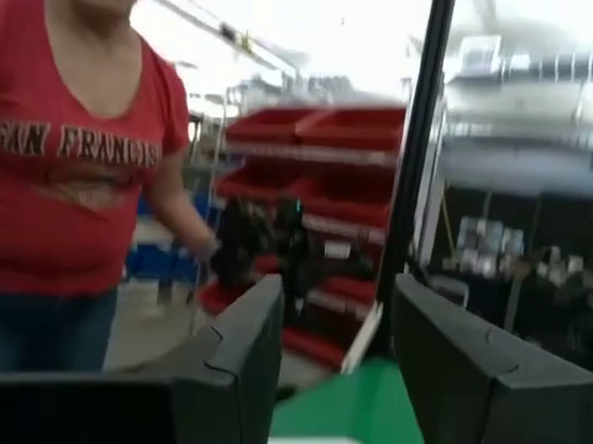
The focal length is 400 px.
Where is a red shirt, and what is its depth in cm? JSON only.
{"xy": [16, 239], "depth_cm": 61.5}
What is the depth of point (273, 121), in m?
2.077
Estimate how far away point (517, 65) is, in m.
3.687
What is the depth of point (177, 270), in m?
3.422
